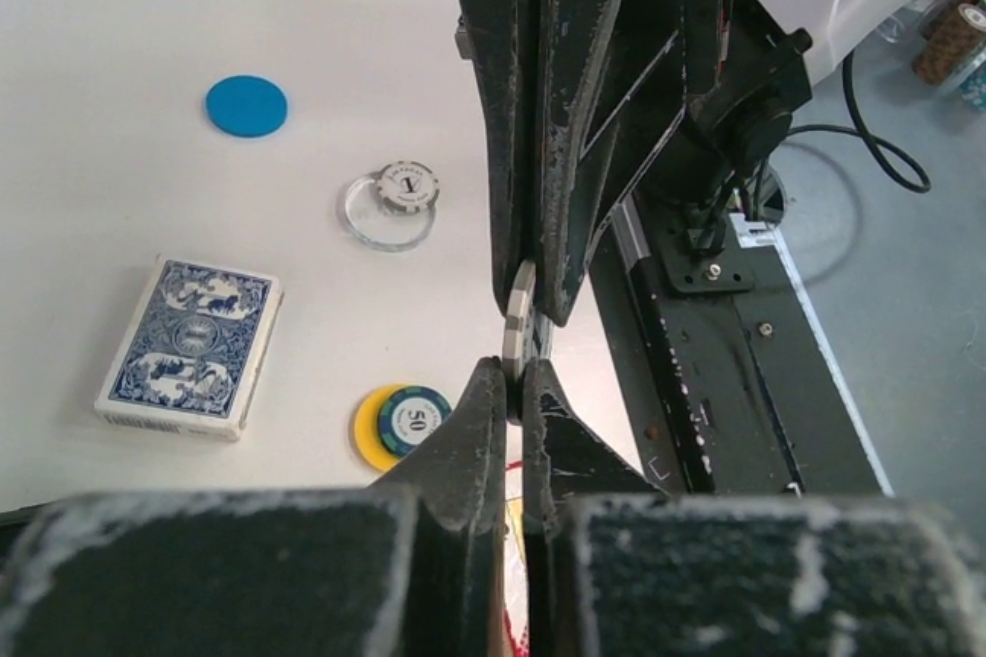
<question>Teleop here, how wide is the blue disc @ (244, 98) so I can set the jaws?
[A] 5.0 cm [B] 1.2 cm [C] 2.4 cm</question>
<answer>[A]</answer>
